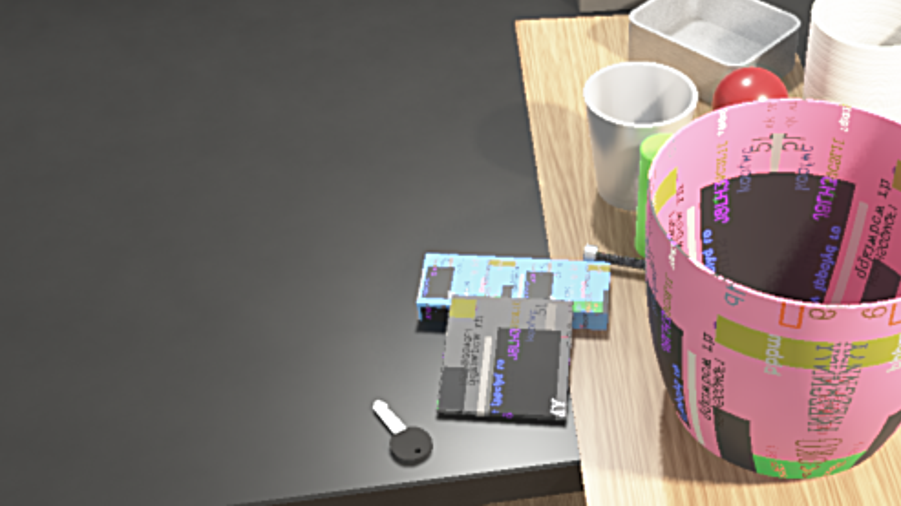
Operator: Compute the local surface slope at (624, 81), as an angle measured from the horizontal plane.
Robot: 82°.
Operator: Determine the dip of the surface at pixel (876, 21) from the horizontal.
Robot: 89°.
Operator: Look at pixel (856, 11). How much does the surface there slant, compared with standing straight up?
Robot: 0°.
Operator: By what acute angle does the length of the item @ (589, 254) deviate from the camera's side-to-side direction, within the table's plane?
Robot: 16°.
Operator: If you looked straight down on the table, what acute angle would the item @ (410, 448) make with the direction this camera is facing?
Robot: 31°.
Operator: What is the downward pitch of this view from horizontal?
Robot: 41°.
